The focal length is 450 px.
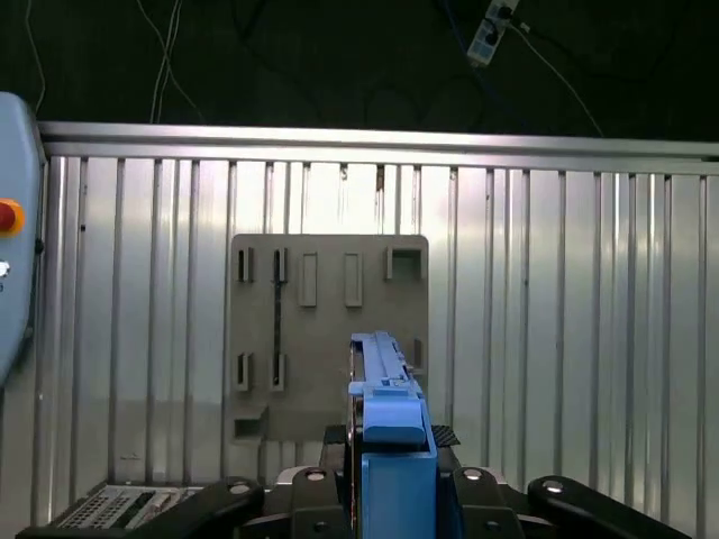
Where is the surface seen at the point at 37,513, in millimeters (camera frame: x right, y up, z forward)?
(-340, -255, 470)

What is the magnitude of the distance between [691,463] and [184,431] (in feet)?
1.814

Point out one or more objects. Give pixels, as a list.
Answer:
- disk (388, 387)

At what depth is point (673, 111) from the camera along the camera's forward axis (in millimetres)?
1339

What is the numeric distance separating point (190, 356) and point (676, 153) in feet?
1.905

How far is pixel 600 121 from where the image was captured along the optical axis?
133.1 centimetres

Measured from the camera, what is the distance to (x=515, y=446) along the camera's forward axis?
0.481m

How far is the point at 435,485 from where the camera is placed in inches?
4.84

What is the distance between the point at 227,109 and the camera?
1.315 metres

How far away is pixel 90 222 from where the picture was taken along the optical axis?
0.475 meters

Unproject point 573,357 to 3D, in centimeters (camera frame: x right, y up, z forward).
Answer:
(23.7, -9.1, 48.5)

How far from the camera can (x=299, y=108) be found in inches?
51.84

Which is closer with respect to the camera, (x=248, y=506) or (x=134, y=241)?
(x=248, y=506)

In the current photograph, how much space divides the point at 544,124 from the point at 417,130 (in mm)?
382

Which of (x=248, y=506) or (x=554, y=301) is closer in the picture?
(x=248, y=506)

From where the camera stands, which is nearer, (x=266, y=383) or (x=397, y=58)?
(x=266, y=383)

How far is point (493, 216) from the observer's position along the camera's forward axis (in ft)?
1.600

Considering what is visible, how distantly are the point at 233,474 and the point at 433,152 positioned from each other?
1.341ft
